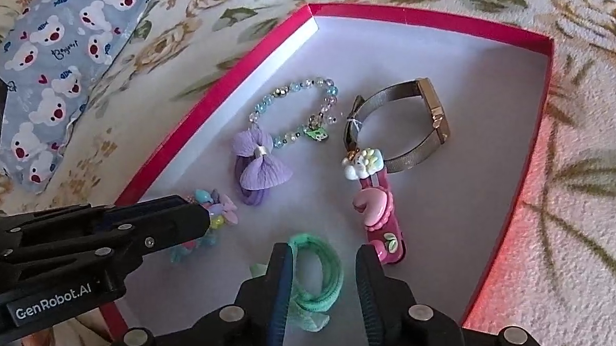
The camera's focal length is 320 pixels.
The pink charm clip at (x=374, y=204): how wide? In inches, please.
0.7 inches
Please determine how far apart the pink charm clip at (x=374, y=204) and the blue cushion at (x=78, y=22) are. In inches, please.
25.8 inches
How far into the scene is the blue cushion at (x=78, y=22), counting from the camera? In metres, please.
0.448 metres
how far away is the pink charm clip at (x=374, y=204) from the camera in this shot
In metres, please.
0.143 metres
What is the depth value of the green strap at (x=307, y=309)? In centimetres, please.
12.4 centimetres
